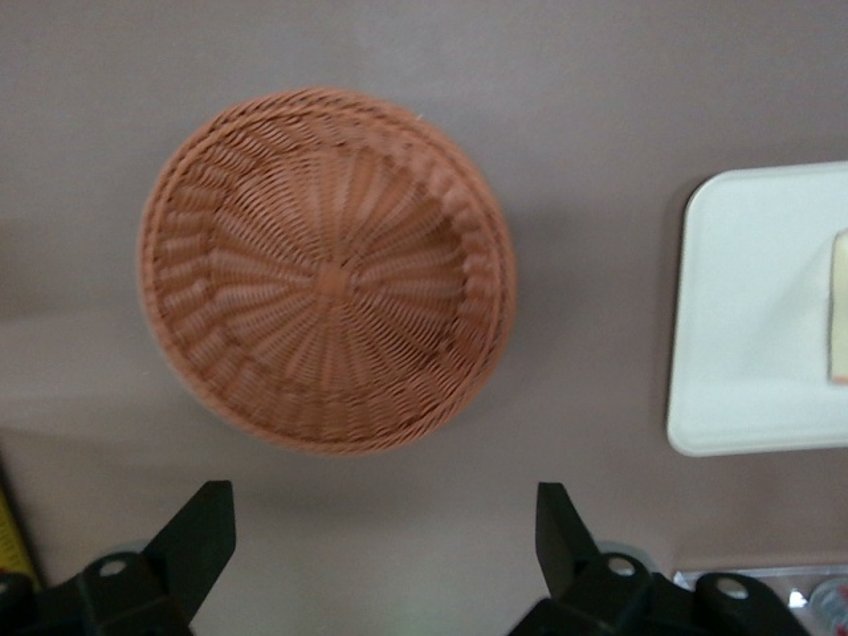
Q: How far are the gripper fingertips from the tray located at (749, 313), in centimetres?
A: That's about 42.5 cm.
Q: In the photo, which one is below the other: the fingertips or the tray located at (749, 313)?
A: In the photo, the fingertips are below the tray located at (749, 313).
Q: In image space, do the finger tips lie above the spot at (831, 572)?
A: Yes.
